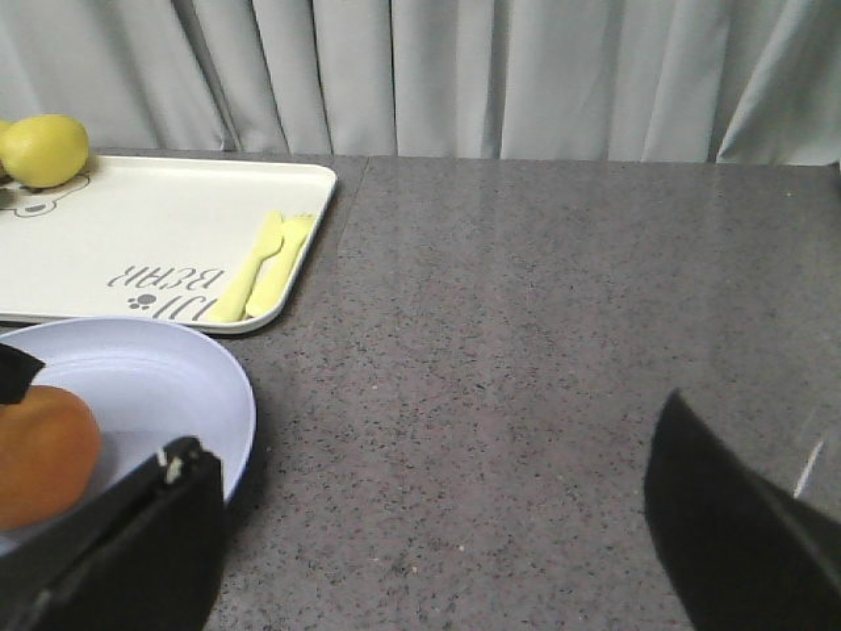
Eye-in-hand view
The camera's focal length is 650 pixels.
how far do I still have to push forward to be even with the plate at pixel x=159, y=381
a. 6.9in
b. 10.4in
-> b.
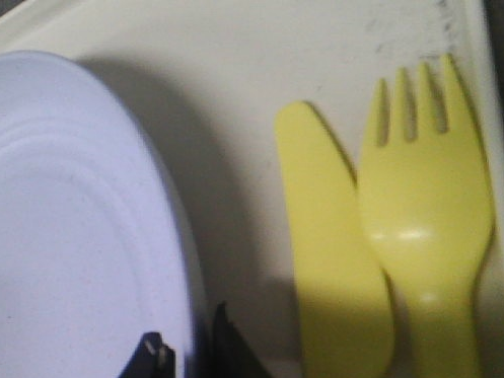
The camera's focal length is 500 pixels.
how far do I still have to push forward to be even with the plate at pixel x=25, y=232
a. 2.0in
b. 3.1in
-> b.
